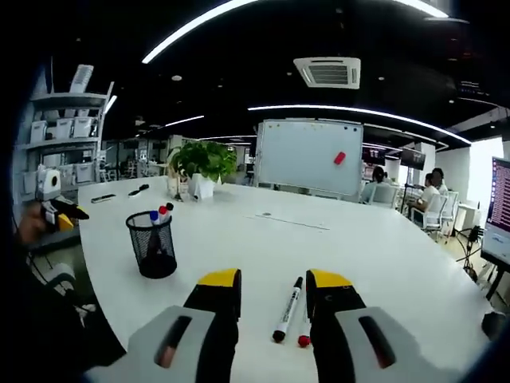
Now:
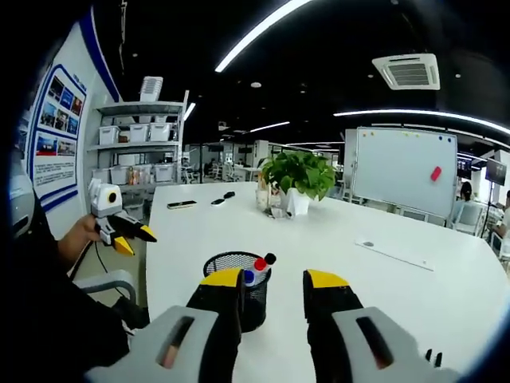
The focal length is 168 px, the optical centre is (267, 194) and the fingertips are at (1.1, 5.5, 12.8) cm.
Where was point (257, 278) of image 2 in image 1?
[160, 219]
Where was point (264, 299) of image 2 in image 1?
[171, 245]
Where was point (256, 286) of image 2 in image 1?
[160, 226]
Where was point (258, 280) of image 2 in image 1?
[161, 221]
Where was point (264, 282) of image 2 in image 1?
[166, 224]
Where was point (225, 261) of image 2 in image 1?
[138, 221]
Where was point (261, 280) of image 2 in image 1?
[163, 222]
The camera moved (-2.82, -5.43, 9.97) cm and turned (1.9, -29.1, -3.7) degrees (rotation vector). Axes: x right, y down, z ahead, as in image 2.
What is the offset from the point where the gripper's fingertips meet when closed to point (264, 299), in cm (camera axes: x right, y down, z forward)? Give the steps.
In image 1: (171, 245)
Lens distortion: too large to triangulate
Depth: about 20.3 cm
Right of the camera: about -0.3 cm
Down from the camera: about 14.7 cm
Offset = (right, down, depth) - fingertips = (-0.3, 14.7, 20.3) - (1.1, 5.5, 12.8) = (-1.4, 9.2, 7.5) cm
If I closed now, would that point be between the fingertips? no
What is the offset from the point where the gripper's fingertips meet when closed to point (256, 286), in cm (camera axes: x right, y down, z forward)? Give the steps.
In image 1: (160, 226)
Lens distortion: too large to triangulate
Depth: about 16.7 cm
Right of the camera: about -1.2 cm
Down from the camera: about 10.2 cm
Offset = (right, down, depth) - fingertips = (-1.2, 10.2, 16.7) - (1.1, 5.5, 12.8) = (-2.3, 4.7, 3.9) cm
If I closed now, would that point be between the fingertips? no
